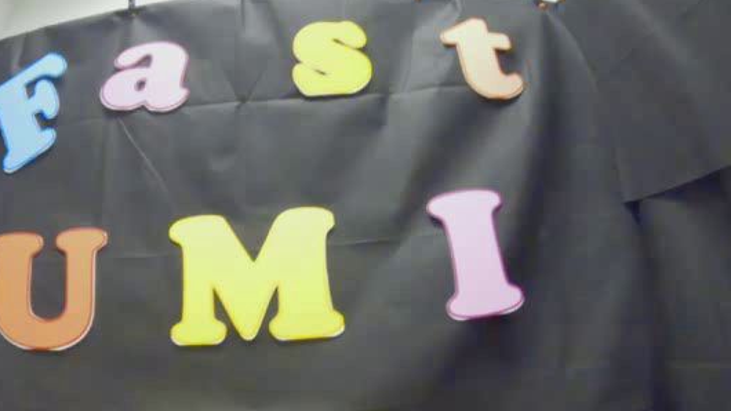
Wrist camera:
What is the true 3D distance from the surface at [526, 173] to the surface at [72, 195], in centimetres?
106 cm
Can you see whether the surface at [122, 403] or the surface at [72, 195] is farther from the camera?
the surface at [72, 195]
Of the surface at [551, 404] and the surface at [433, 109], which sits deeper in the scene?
the surface at [433, 109]
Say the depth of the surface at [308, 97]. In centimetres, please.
106 cm
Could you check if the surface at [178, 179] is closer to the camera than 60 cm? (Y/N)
N
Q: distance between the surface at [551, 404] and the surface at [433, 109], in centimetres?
82 cm
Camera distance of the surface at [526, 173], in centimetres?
100 cm
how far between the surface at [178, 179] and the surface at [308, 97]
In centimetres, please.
38 cm
